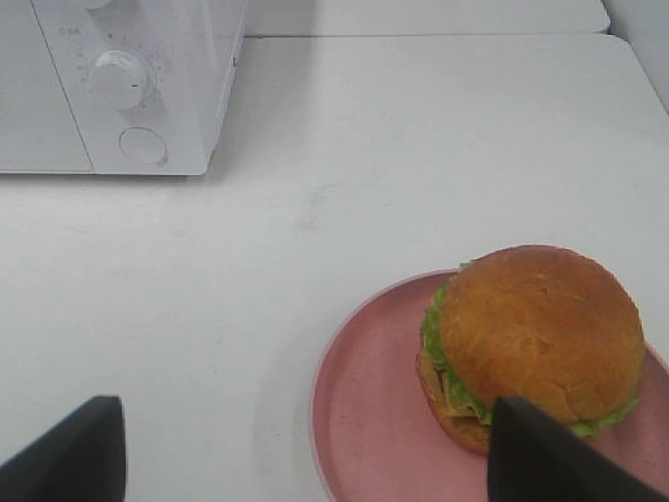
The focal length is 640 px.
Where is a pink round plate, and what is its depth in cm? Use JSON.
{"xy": [380, 440], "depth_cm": 37.2}
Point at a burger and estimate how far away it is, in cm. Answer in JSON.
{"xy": [536, 343], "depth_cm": 30.4}
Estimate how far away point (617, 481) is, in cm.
8.9
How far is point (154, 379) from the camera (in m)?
0.416
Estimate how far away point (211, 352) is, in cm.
42.8
